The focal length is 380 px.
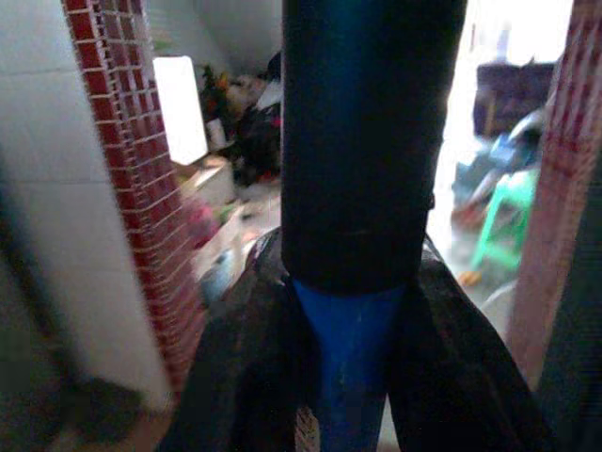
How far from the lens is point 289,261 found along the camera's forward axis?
68mm

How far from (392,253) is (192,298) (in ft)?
3.46

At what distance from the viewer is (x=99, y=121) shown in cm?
74.5

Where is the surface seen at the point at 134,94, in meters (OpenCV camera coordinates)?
(-0.340, -0.260, 0.780)

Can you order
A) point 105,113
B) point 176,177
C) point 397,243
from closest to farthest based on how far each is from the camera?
point 397,243 → point 105,113 → point 176,177

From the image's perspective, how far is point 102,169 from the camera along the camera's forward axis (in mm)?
792

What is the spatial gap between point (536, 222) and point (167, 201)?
85.9 cm

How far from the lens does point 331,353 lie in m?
0.07

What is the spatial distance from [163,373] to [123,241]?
1.312 ft

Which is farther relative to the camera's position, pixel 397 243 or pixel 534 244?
pixel 534 244

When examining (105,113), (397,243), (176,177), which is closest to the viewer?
(397,243)

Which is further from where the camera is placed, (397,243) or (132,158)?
(132,158)

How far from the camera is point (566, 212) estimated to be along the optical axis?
2.446ft

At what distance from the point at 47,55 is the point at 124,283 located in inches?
19.82

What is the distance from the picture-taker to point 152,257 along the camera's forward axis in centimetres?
86.5

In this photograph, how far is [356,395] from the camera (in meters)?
0.07

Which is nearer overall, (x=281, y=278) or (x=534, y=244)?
(x=281, y=278)

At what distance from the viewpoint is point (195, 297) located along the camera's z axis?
1.07m

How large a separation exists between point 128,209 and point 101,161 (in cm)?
11.1

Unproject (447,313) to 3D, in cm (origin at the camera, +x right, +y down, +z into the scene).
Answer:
(2.4, 1.5, 6.2)

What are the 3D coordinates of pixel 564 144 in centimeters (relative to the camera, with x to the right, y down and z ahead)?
(52.7, -15.7, 76.8)

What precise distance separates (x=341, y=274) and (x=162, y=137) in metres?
0.91

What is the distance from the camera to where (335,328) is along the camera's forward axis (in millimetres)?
67
